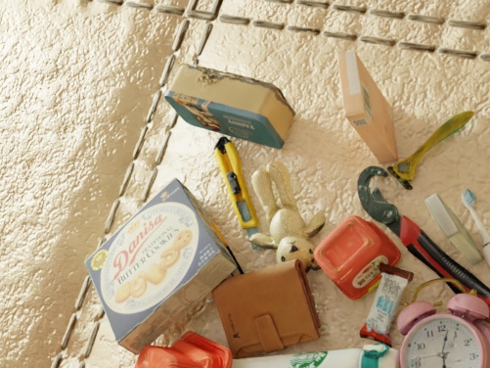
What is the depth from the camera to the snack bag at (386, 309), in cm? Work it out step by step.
Edge pixels: (397, 267), (374, 340)
Real span parallel to the image plane ≈ 9.5 cm
Apparent span = √((397 - 374)² + (340 - 267)²) = 77 px
Focal length ≈ 900 px
Depth = focal length × real span / apparent span = 900 × 9.5 / 77 = 111.0 cm
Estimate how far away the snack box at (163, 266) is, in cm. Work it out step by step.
Edge pixels: (104, 313), (211, 221)
Real span parallel to the image plane ≈ 19.0 cm
Apparent span = √((211 - 104)² + (313 - 221)²) = 141 px
Depth = focal length × real span / apparent span = 900 × 19.0 / 141 = 121.3 cm
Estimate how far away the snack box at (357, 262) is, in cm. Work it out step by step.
Edge pixels: (331, 280), (382, 230)
Real span parallel to the image plane ≈ 8.9 cm
Apparent span = √((382 - 331)² + (280 - 230)²) = 71 px
Depth = focal length × real span / apparent span = 900 × 8.9 / 71 = 112.8 cm
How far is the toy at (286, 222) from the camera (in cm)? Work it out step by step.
Edge pixels: (278, 161), (278, 263)
Real span parallel to the image plane ≈ 13.4 cm
Apparent span = 263 - 161 = 102 px
Depth = focal length × real span / apparent span = 900 × 13.4 / 102 = 118.2 cm
